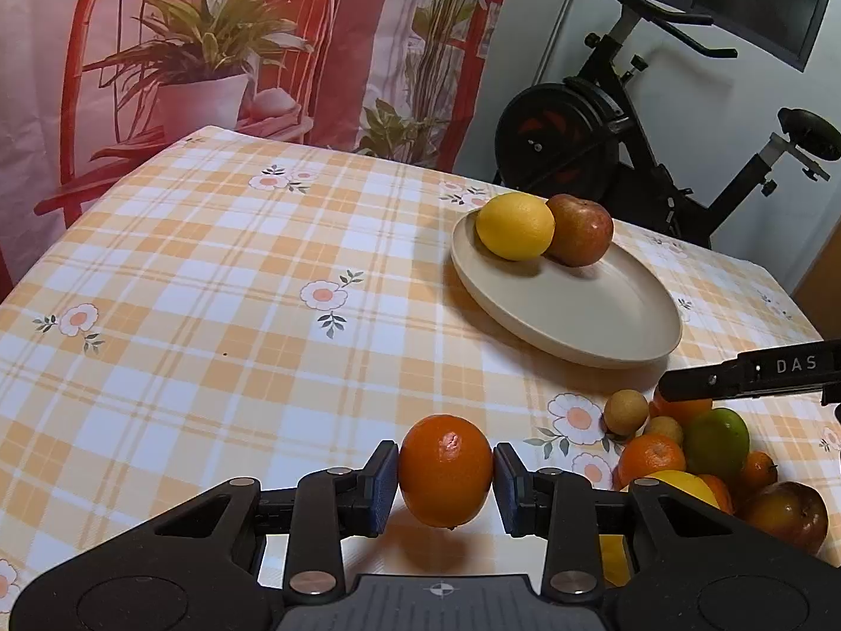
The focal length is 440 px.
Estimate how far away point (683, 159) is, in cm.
127.3
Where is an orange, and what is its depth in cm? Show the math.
Position in the image: (446, 470)
Edge pixels: (438, 528), (451, 415)
Size in the image = sqrt((451 - 438)**2 + (528 - 415)**2) = 114 px
Real size ~ 3.9 cm
Depth = focal length * real size / size in the image = 440 * 3.9 / 114 = 15.1 cm
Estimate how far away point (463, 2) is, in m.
0.718
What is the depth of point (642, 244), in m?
0.489
